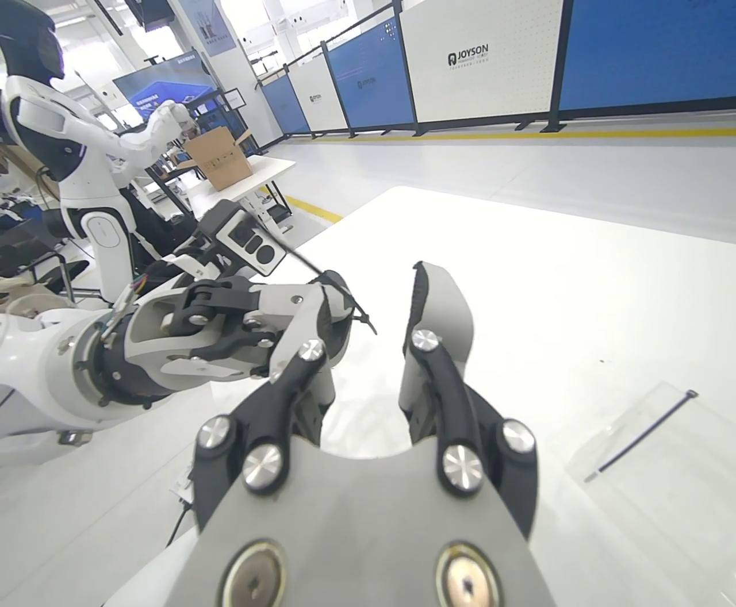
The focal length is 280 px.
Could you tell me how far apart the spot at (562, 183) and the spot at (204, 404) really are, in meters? 2.27 m
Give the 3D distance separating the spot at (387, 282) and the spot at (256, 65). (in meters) 5.79 m
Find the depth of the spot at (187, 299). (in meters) 0.17 m
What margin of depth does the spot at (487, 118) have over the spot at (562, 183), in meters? 0.77 m
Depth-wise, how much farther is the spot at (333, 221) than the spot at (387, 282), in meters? 1.63 m
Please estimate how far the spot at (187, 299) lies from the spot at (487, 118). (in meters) 2.84 m
